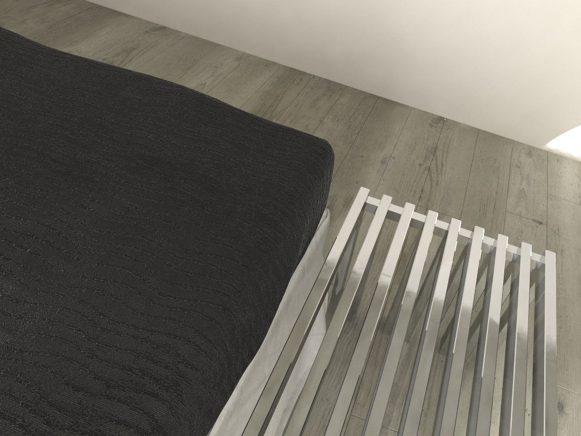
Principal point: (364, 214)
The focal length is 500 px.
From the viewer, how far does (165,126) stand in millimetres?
1102

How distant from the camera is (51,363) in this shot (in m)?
0.69

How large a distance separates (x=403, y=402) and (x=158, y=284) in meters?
1.03

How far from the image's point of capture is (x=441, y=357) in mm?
1741

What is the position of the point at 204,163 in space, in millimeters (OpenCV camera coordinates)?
(-340, -108, 1053)

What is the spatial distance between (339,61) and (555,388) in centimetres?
228

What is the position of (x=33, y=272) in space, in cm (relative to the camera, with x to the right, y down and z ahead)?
(-53, 9, 79)

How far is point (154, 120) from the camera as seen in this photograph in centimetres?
111

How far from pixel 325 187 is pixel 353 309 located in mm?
670

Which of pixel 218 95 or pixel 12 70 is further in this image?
pixel 218 95

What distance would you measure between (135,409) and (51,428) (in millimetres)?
98

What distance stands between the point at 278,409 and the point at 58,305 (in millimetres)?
698

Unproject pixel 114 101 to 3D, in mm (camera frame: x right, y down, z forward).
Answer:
(-579, -261, 1147)

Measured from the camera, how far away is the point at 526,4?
2.43 meters

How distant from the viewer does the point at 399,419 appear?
5.08 ft

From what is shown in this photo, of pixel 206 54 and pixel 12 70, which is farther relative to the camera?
pixel 206 54

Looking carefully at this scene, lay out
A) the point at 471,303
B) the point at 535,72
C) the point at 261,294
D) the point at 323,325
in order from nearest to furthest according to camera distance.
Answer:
the point at 261,294 < the point at 471,303 < the point at 323,325 < the point at 535,72

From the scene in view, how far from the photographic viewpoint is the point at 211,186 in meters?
1.00

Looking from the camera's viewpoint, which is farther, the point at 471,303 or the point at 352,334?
the point at 352,334

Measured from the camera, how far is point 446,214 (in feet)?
7.55

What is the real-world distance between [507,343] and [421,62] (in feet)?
6.34

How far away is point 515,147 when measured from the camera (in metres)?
2.84

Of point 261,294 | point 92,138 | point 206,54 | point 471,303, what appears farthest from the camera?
point 206,54
